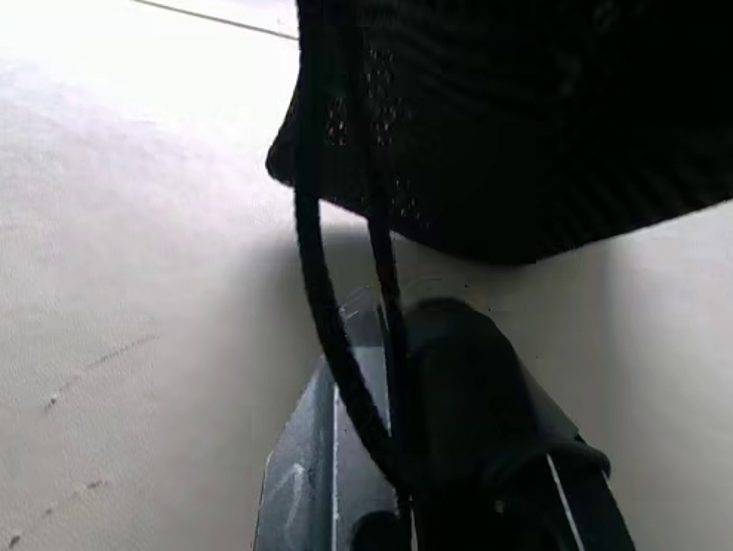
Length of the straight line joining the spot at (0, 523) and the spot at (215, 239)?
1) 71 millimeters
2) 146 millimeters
1
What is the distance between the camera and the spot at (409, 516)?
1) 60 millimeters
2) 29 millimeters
1
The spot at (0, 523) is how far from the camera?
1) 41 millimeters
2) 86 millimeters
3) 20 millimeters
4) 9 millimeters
2
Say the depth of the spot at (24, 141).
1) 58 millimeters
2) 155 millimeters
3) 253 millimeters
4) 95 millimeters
2
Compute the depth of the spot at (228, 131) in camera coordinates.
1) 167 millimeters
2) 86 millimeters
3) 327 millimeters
1
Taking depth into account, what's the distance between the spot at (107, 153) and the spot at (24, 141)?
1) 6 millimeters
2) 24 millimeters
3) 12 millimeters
2
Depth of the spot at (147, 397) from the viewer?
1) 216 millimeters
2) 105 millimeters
2
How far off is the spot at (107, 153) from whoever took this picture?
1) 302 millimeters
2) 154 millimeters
2
